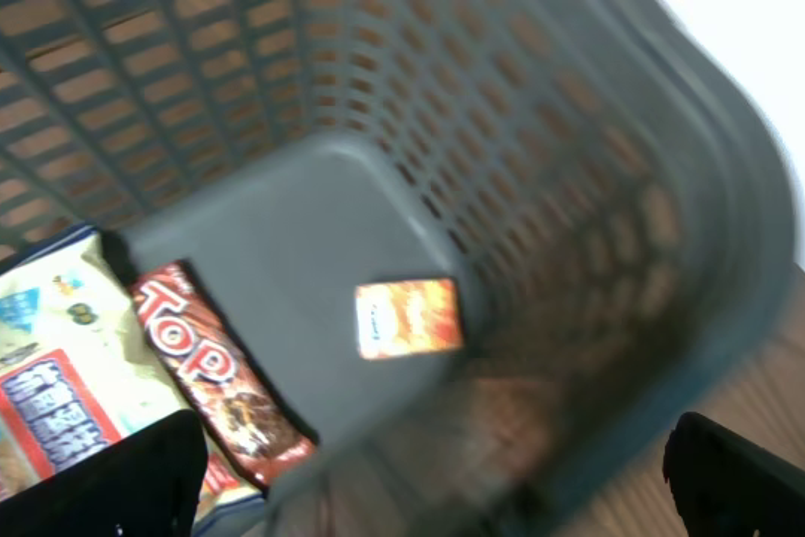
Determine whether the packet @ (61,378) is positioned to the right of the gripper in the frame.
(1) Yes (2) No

2

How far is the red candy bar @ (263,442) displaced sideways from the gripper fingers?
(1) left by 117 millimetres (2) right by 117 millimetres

1

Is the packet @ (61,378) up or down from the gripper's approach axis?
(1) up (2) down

2

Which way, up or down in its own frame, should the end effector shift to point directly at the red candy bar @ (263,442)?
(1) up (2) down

2

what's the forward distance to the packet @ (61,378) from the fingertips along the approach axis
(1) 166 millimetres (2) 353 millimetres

1

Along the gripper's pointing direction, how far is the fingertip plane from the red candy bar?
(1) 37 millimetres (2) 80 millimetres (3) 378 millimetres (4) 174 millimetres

4

